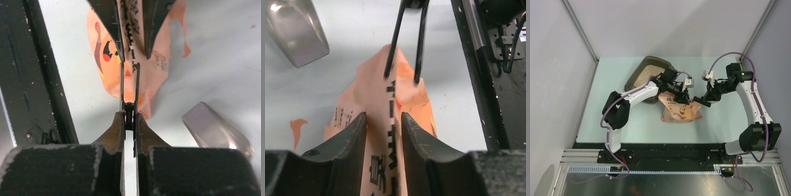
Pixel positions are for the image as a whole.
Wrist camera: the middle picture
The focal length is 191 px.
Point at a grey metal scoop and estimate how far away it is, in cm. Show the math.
Location: (289, 20)
Opposite edges: (269, 35), (313, 5)
Apparent size = sqrt((313 - 269)^2 + (35 - 5)^2) = 53 px
True size: about 7.8 cm
Depth = focal length * true size / apparent size = 191 * 7.8 / 53 = 28.1 cm
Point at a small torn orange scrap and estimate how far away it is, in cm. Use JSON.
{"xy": [298, 125], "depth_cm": 27.0}
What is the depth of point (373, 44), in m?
0.322
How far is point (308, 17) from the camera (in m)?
0.304
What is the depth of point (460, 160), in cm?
4.1
